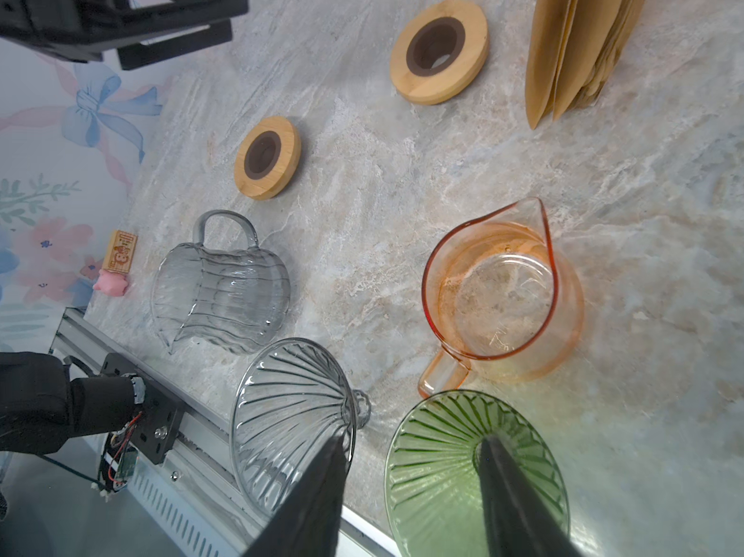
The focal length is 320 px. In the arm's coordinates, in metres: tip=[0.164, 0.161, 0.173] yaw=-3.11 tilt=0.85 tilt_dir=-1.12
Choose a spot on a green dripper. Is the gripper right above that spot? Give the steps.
Green dripper: pixel (444, 471)
Where the gripper would land: (483, 414)
Gap right in the image: about -0.032 m
Gap up in the image: about -0.034 m
Image right, in the arm's axes = (cos(yaw), sin(yaw)) = (cos(-3.11), sin(-3.11)) = (-1.000, -0.032)
Image up, in the arm's axes = (-sin(yaw), cos(yaw)) = (0.032, -1.000)
Move = gap right * image right + gap up * image up = -0.032 * (-1.000, -0.032) + (-0.034) * (0.032, -1.000) = (0.031, 0.035) m
Target = tip + move = (0.164, 0.161) + (0.031, 0.035) = (0.195, 0.196) m
Distance to move = sqrt(0.031^2 + 0.035^2) = 0.047 m
Lined up (within 0.02 m)? 0.047 >= 0.02, so no
